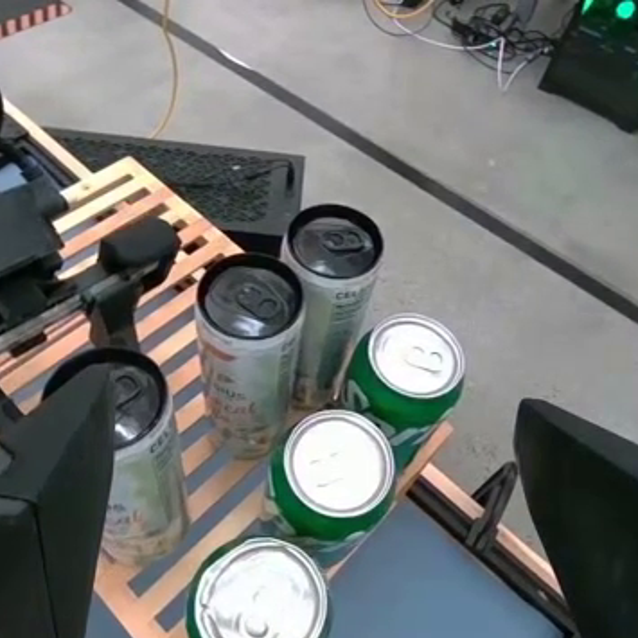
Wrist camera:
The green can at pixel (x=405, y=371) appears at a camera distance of 32.3 cm.
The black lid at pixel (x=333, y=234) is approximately 5.2 cm in width.
